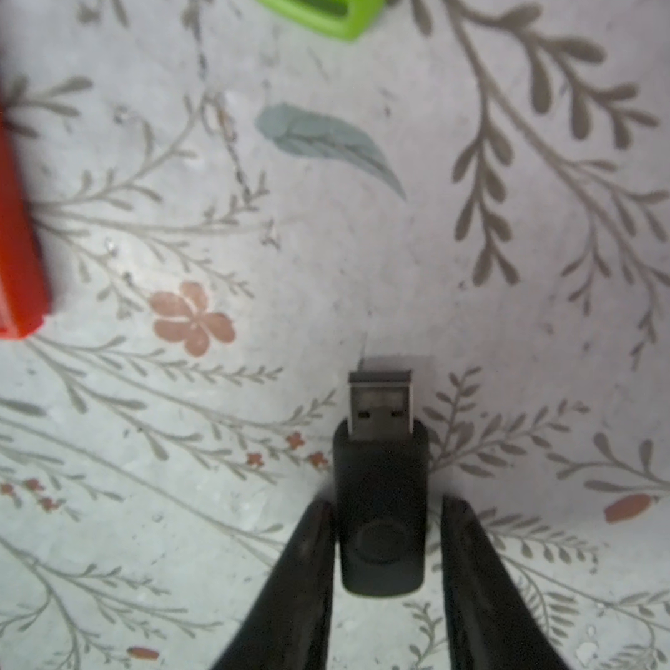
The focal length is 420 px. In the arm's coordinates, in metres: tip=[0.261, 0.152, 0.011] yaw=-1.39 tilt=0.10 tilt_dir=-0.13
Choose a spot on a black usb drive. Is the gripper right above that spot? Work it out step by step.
Black usb drive: at (381, 486)
Spot straight below the gripper: (390, 526)
Gap right in the image: about -0.002 m
Gap up in the image: about 0.017 m
Image right, in the arm's axes = (cos(yaw), sin(yaw)) = (cos(-1.39), sin(-1.39)) = (0.180, -0.984)
Image up, in the arm's axes = (-sin(yaw), cos(yaw)) = (0.984, 0.180)
Move = gap right * image right + gap up * image up = -0.002 * (0.180, -0.984) + 0.017 * (0.984, 0.180) = (0.016, 0.005) m
Goal = tip + move = (0.261, 0.152) + (0.016, 0.005) = (0.277, 0.157) m
Distance to move = sqrt(0.016^2 + 0.005^2) = 0.017 m
Lined up (within 0.02 m)? 0.017 < 0.02, so yes
